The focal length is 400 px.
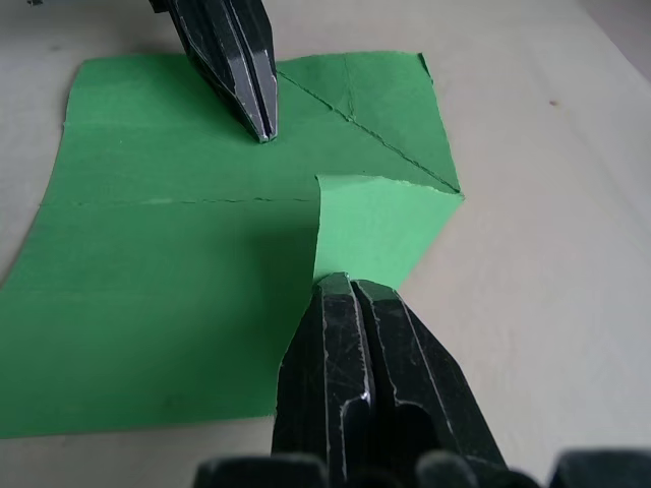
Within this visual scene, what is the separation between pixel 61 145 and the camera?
0.141 m

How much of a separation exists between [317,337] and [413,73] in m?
0.143

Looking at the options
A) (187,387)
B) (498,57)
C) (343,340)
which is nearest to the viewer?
(343,340)

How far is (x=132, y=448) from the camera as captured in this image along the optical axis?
0.302 ft

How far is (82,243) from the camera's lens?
0.399 ft

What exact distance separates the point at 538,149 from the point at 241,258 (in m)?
0.121

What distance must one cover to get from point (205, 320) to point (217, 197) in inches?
1.75

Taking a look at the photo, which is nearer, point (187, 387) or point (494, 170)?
point (187, 387)

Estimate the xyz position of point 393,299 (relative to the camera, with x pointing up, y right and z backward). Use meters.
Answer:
(-0.011, 0.013, -0.077)

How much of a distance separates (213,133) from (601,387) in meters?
0.150

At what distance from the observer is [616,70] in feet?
0.607

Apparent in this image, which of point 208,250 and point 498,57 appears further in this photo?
point 498,57

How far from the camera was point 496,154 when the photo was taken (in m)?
0.150

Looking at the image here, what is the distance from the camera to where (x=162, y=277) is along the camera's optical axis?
117 millimetres

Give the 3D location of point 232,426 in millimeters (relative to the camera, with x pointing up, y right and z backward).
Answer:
(-45, -23, -96)

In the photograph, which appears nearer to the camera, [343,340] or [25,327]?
[343,340]

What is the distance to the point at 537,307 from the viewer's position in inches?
4.74

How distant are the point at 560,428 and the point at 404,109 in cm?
12.1

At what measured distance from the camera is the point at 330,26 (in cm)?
18.2

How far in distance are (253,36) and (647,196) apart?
0.156 m

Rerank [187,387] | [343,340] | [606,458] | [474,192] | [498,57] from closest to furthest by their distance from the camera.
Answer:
[606,458]
[343,340]
[187,387]
[474,192]
[498,57]

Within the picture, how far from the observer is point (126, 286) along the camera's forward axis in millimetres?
115

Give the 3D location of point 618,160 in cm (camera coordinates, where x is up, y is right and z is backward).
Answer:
(3.2, 11.6, -15.5)
